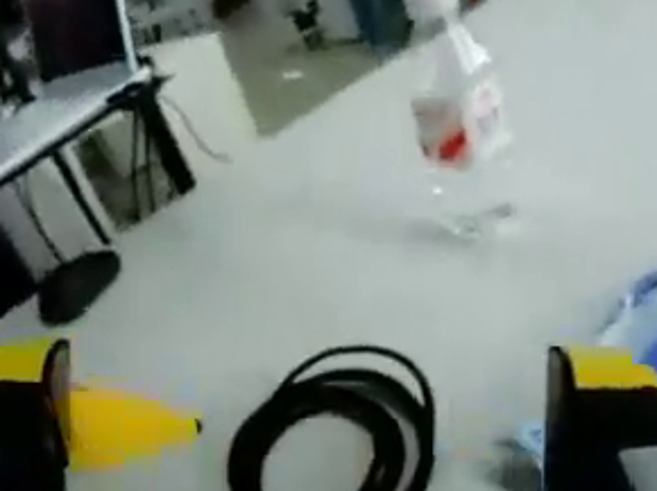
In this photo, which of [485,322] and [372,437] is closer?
[372,437]

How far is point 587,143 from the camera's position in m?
0.38

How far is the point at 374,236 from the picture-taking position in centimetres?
37.8

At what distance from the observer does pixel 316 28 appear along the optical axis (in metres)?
4.47

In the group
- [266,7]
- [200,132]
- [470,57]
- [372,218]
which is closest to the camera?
[470,57]

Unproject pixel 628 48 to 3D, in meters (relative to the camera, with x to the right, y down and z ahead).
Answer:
(0.394, -0.228, 0.494)

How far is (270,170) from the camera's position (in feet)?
1.77

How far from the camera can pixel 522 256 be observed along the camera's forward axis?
30.4cm

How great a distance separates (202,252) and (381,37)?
3.50 meters

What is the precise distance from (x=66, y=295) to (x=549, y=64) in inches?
24.05

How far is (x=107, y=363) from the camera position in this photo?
0.34 m

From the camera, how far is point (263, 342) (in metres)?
0.32

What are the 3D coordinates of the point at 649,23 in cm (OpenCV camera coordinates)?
(48.1, -29.1, 53.4)

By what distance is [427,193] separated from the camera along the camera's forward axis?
1.325ft

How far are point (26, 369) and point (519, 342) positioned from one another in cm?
23.8

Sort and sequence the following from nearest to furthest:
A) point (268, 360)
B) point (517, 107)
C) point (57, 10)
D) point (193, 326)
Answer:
point (268, 360)
point (193, 326)
point (517, 107)
point (57, 10)

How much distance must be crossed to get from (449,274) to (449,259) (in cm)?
1.7

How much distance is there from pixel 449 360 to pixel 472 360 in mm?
13

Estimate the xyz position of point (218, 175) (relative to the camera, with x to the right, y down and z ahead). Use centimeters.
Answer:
(-13.4, -8.4, 57.1)

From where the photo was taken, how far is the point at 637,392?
3.18 inches

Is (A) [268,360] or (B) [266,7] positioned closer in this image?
(A) [268,360]

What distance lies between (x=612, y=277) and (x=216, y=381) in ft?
0.83

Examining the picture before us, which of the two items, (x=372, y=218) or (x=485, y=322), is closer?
(x=485, y=322)
